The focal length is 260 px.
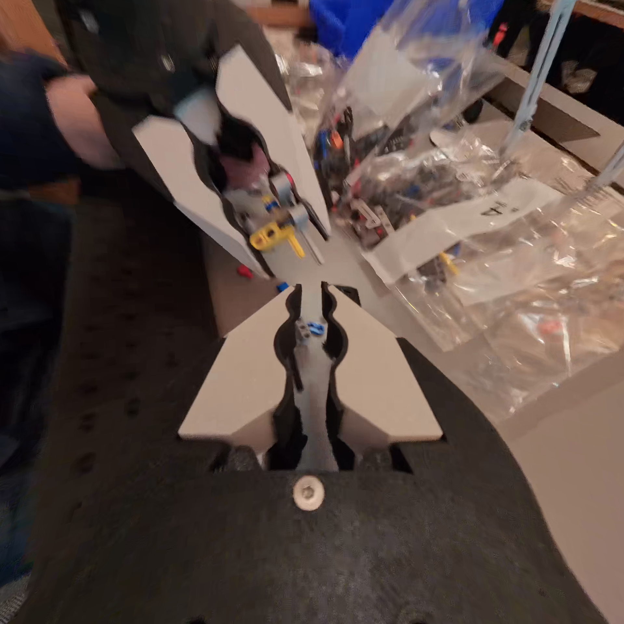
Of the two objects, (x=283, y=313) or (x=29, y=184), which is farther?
(x=29, y=184)

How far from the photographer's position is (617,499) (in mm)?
159

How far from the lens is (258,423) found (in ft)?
0.22

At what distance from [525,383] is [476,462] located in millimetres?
151

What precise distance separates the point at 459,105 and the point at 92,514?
0.34m

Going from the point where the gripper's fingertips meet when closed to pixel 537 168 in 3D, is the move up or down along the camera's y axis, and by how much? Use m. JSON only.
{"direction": "up", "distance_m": 0.151}

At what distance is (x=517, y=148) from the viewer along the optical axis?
1.134ft

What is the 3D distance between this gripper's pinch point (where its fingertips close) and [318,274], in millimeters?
86

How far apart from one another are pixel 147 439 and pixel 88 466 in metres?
0.12

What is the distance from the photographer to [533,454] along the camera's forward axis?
17.0 cm

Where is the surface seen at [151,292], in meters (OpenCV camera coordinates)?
(-0.117, -0.014, 0.192)

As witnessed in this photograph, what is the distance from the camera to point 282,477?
5.2 cm

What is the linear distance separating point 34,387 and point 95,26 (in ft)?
1.06

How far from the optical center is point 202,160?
0.15 m

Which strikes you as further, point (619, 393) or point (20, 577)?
point (20, 577)

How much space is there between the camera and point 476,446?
0.201ft

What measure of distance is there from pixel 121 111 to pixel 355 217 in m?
0.20

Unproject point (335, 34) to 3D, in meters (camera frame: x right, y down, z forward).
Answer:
(0.041, -0.480, 0.454)

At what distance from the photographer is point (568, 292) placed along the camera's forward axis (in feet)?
0.67

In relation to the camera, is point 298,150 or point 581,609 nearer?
point 581,609

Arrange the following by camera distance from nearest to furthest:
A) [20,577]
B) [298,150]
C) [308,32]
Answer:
[298,150] < [20,577] < [308,32]

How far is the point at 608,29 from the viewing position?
48.18 inches

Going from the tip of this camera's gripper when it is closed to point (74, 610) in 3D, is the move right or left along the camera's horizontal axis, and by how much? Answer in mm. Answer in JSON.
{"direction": "left", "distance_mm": 34}

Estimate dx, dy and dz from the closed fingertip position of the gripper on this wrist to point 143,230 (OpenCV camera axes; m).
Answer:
(-0.144, -0.054, 0.070)

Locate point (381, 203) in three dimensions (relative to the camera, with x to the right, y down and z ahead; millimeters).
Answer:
(71, -112, 270)

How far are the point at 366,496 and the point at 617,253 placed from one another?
0.955 feet

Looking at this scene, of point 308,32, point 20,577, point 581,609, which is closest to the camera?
point 581,609
